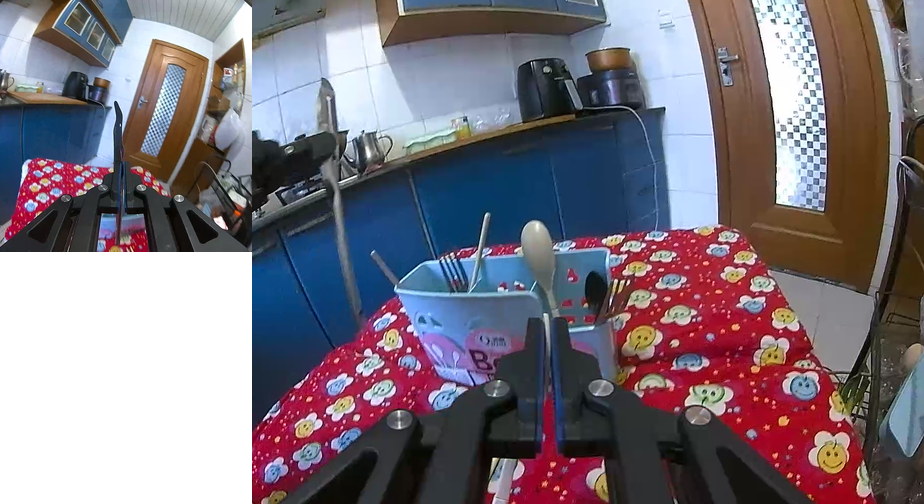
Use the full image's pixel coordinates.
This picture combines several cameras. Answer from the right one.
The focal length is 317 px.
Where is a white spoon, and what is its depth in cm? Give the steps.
Pixel: (539, 250)
Opposite edges: (530, 221), (553, 307)
Apparent span = √((553 - 530)² + (307 - 221)²) = 89 px
Real span ≈ 7.9 cm
Depth = focal length × real span / apparent span = 317 × 7.9 / 89 = 28.1 cm
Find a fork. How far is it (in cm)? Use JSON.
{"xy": [453, 273], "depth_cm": 30.7}
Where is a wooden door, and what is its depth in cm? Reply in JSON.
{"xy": [785, 86], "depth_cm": 89.1}
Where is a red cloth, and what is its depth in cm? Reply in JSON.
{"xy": [724, 353], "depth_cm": 25.8}
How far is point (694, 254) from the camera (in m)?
0.423
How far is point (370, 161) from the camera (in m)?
1.013
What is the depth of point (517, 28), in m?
1.280
